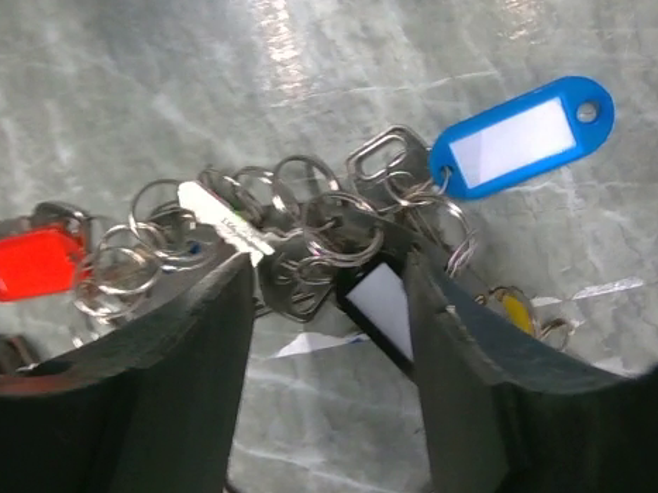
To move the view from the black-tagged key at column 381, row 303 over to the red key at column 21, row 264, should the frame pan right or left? left
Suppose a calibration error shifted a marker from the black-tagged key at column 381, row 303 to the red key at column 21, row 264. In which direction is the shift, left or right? left
